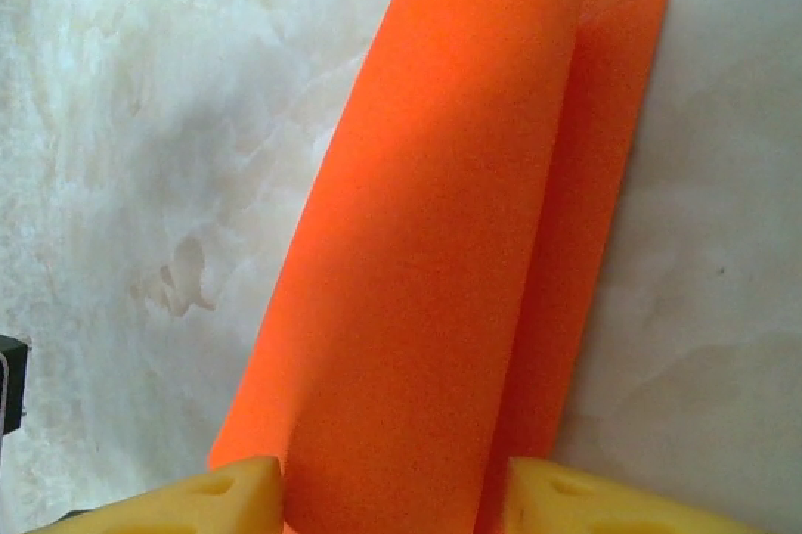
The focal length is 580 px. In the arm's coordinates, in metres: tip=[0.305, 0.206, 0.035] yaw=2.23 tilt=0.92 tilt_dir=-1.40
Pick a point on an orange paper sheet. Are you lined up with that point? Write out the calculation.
Orange paper sheet: at (398, 368)
Spot straight below the gripper: (394, 486)
Gap right in the picture ≈ 0.008 m
Gap up in the picture ≈ 0.022 m
Picture right, in the arm's axes = (cos(yaw), sin(yaw)) = (cos(2.23), sin(2.23)) = (-0.612, 0.790)
Picture up, in the arm's axes = (-sin(yaw), cos(yaw)) = (-0.790, -0.612)
Move = gap right × picture right + gap up × picture up = 0.008 × (-0.612, 0.790) + 0.022 × (-0.790, -0.612) = (-0.022, -0.007) m
Goal = tip + move = (0.305, 0.206) + (-0.022, -0.007) = (0.283, 0.199) m
Distance to move = √((-0.022)² + (-0.007)²) = 0.023 m
Lined up (within 0.02 m)? 0.023 ≥ 0.02, so no
